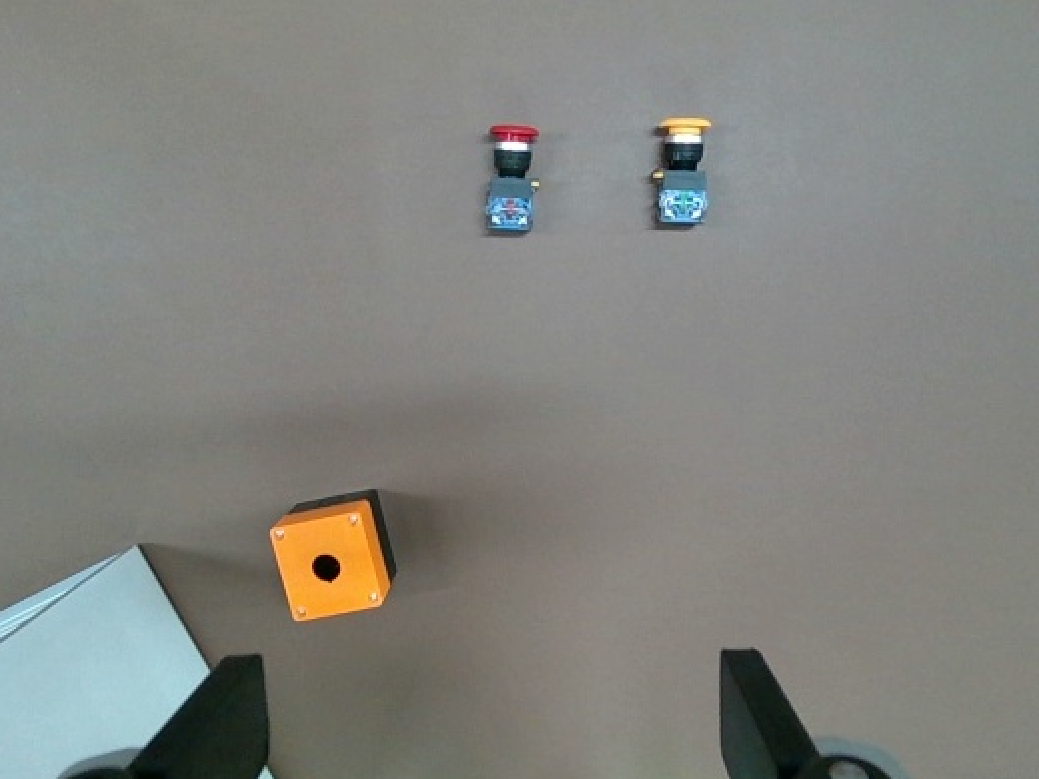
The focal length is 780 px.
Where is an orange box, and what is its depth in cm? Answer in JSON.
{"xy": [332, 552], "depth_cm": 58.9}
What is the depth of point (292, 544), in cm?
58.9
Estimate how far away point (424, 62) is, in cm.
58.9
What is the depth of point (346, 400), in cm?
63.3
